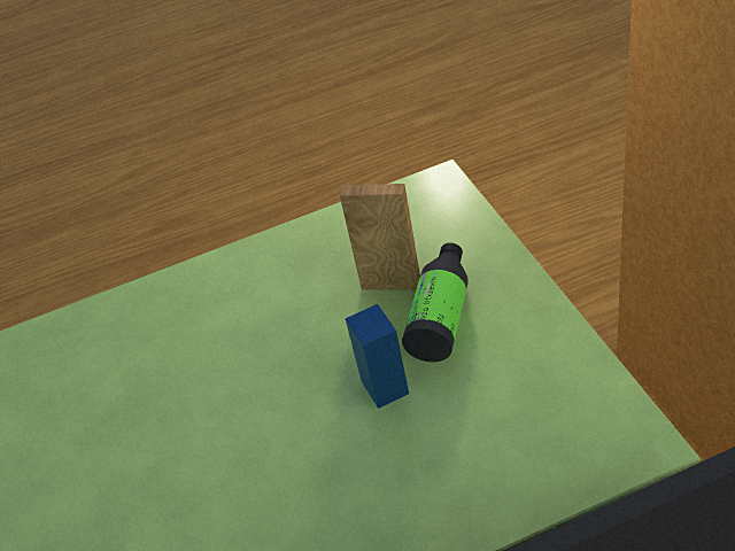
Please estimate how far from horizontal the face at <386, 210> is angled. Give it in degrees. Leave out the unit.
90
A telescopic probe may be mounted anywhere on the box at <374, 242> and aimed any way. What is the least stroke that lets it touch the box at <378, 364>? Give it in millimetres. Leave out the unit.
135
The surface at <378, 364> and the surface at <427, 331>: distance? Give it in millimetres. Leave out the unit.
85
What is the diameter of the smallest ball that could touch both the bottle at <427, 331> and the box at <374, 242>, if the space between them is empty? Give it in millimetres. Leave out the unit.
9
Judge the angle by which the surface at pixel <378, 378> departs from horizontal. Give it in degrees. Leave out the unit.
90
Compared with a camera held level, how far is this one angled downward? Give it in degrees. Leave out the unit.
44
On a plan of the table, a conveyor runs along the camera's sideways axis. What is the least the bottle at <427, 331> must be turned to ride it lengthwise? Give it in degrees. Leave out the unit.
76
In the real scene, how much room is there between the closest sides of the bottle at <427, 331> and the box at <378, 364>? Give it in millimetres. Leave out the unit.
21
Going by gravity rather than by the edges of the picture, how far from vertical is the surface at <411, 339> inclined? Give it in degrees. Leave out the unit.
1
